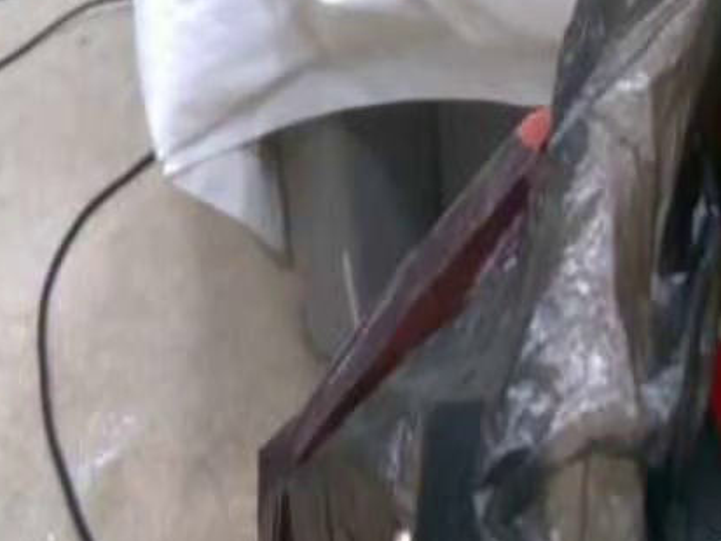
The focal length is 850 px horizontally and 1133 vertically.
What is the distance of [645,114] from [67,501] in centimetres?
58.0

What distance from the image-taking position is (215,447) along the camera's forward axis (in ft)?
2.12

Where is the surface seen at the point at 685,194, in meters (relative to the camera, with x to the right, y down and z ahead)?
(0.048, -0.009, 0.123)

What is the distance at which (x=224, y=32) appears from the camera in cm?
45.0

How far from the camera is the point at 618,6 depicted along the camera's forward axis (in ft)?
0.44

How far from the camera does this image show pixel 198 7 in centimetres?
44.5

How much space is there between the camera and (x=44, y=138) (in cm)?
98.8

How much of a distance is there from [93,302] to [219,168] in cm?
33.8

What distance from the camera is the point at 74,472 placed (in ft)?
2.13

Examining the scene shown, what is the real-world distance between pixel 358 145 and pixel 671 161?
44.9cm

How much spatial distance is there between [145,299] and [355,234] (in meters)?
0.25

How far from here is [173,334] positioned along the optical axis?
74.0cm

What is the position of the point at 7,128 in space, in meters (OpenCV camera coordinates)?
(-0.384, -0.115, 1.015)

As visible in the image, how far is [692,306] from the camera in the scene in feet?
0.38

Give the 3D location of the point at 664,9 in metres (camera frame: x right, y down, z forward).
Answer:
(0.046, -0.030, 0.128)

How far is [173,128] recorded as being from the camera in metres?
0.47
